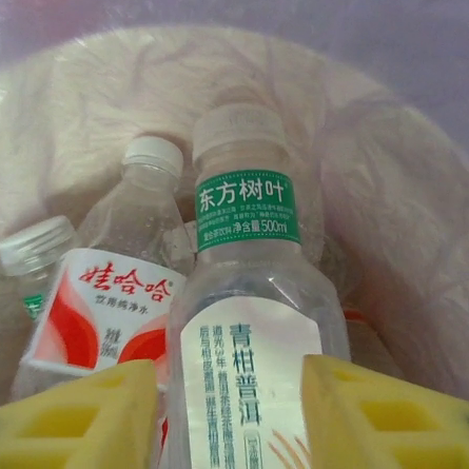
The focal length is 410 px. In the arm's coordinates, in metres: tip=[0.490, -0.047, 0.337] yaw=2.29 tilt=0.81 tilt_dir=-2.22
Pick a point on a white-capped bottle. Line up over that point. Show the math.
White-capped bottle: pixel (256, 308)
Spot straight below the gripper: (252, 374)
Offset right in the picture ≈ 0.003 m
Offset up in the picture ≈ 0.020 m
Picture right, in the arm's axes = (cos(yaw), sin(yaw)) = (cos(2.29), sin(2.29)) = (-0.659, 0.752)
Picture up, in the arm's axes = (-sin(yaw), cos(yaw)) = (-0.752, -0.659)
Move = offset right × picture right + offset up × picture up = 0.003 × (-0.659, 0.752) + 0.020 × (-0.752, -0.659) = (-0.017, -0.011) m
New position = tip + move = (0.490, -0.047) + (-0.017, -0.011) = (0.473, -0.058) m
Distance to move = √((-0.017)² + (-0.011)²) = 0.02025 m
Lined up before the move (within 0.02 m)? 0.02025 ≥ 0.02, so no
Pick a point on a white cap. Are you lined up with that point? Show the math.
White cap: pixel (229, 123)
Spot straight below the gripper: (252, 374)
Offset right in the picture ≈ -0.006 m
Offset up in the picture ≈ 0.093 m
Picture right, in the arm's axes = (cos(yaw), sin(yaw)) = (cos(2.29), sin(2.29)) = (-0.659, 0.752)
Picture up, in the arm's axes = (-sin(yaw), cos(yaw)) = (-0.752, -0.659)
Move = offset right × picture right + offset up × picture up = -0.006 × (-0.659, 0.752) + 0.093 × (-0.752, -0.659) = (-0.066, -0.066) m
New position = tip + move = (0.490, -0.047) + (-0.066, -0.066) = (0.424, -0.113) m
Distance to move = √((-0.066)² + (-0.066)²) = 0.093 m
Lined up (within 0.02 m)? 0.093 ≥ 0.02, so no
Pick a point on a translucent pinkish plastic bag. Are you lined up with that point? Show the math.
Translucent pinkish plastic bag: pixel (413, 79)
Spot straight below the gripper: (252, 374)
Offset right in the picture ≈ 0.059 m
Offset up in the picture ≈ 0.088 m
Picture right, in the arm's axes = (cos(yaw), sin(yaw)) = (cos(2.29), sin(2.29)) = (-0.659, 0.752)
Picture up, in the arm's axes = (-sin(yaw), cos(yaw)) = (-0.752, -0.659)
Move = offset right × picture right + offset up × picture up = 0.059 × (-0.659, 0.752) + 0.088 × (-0.752, -0.659) = (-0.105, -0.014) m
New position = tip + move = (0.490, -0.047) + (-0.105, -0.014) = (0.385, -0.061) m
Distance to move = √((-0.105)² + (-0.014)²) = 0.106 m
Lined up (within 0.02 m)? 0.106 ≥ 0.02, so no
